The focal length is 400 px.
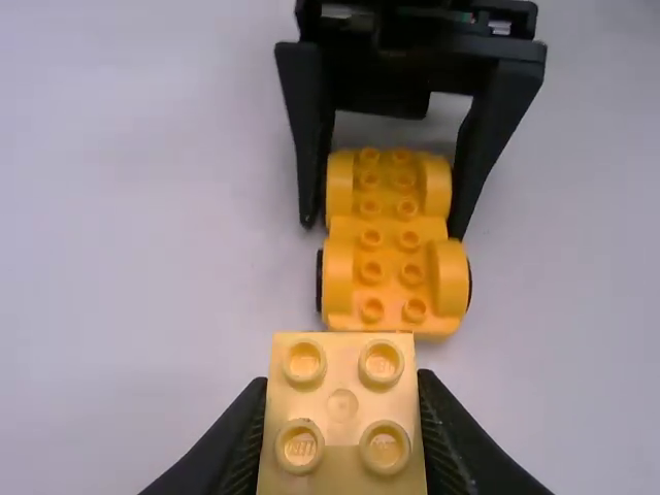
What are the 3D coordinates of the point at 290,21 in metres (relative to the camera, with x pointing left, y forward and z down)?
(0.036, 0.295, -0.170)

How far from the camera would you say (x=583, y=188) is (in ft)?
0.709

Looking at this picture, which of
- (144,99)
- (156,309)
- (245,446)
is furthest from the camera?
(144,99)

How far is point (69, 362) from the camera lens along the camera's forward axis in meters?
0.161

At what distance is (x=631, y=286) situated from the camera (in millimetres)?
185

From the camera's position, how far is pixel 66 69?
0.260 metres

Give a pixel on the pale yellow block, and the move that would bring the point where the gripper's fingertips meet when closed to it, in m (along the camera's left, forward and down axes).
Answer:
(341, 414), offset (0.000, -0.013, -0.001)

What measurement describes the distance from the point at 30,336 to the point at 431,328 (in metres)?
0.164

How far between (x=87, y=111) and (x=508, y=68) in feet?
0.764

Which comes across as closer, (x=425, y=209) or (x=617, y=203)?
(x=425, y=209)

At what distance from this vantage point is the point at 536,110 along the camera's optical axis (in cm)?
24.9

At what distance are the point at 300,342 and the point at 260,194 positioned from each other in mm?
134

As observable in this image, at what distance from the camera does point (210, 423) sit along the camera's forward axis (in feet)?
0.494

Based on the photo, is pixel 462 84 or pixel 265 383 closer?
pixel 265 383

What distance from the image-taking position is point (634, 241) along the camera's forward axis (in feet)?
0.650

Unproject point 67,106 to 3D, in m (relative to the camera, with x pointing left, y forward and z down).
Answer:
(0.164, 0.241, -0.087)

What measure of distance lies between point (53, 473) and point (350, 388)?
127 mm

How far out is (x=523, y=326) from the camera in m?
0.174
